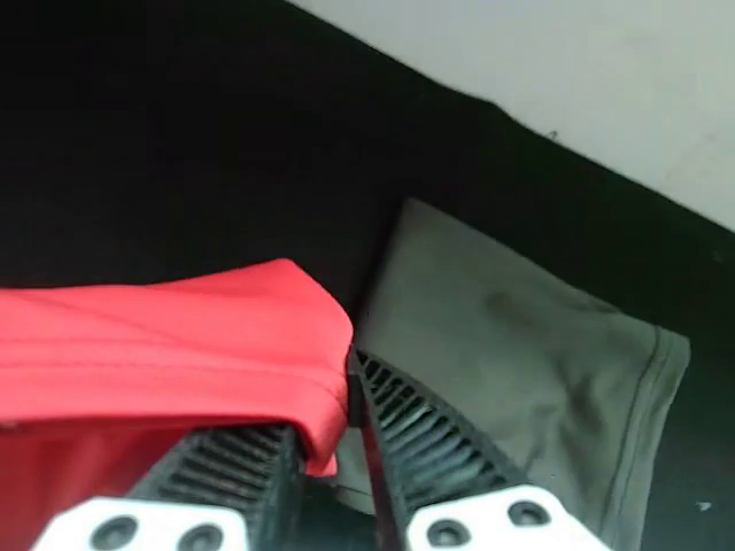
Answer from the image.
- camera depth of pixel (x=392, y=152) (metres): 0.321
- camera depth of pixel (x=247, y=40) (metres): 0.313
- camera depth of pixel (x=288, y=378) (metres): 0.111
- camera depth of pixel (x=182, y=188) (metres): 0.271
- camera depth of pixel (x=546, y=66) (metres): 0.301
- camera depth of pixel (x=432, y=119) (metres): 0.339
